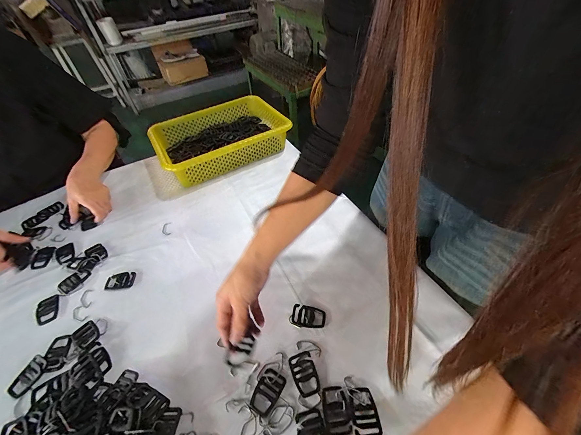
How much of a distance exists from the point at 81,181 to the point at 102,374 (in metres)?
0.430

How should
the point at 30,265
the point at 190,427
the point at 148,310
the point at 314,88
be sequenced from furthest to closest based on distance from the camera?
the point at 314,88
the point at 30,265
the point at 148,310
the point at 190,427

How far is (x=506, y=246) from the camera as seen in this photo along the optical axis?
35.7cm

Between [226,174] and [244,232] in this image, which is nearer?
[244,232]

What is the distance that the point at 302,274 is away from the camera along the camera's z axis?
495 mm

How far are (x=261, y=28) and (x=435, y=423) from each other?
7.972 feet

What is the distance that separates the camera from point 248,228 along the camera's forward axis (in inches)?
22.90

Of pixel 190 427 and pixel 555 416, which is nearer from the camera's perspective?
pixel 555 416

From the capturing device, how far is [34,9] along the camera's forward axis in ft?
5.425

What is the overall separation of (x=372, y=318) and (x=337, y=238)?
178 millimetres

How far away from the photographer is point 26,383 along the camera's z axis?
0.388m

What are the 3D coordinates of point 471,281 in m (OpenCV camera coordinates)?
(0.299, 0.107, 0.430)

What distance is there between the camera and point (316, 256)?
0.520 meters

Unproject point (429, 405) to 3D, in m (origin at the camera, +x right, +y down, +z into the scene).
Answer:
(0.178, 0.242, 0.335)

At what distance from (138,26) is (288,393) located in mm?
2564

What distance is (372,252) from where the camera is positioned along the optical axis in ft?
1.652

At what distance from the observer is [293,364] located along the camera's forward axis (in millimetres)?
389

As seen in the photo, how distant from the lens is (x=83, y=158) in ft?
2.109

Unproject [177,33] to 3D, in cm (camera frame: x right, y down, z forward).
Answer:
(-96.8, -158.1, 223.4)

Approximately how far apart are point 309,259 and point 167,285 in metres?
0.278

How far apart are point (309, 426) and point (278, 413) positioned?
4.4cm

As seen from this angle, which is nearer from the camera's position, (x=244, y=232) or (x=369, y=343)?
(x=369, y=343)

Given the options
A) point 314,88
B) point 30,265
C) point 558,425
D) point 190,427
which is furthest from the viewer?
point 314,88
